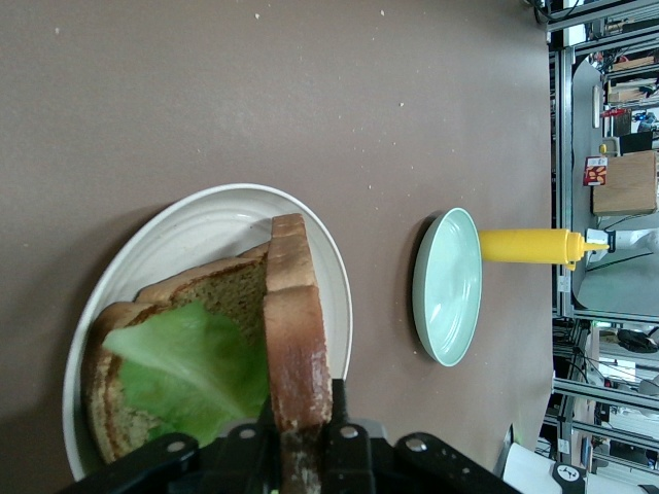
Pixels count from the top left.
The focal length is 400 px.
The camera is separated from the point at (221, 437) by 124 mm.
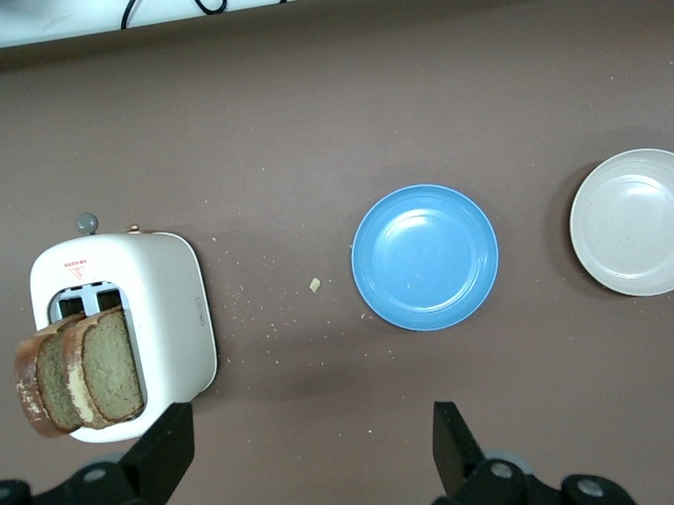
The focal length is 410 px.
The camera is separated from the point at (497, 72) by 568 mm.
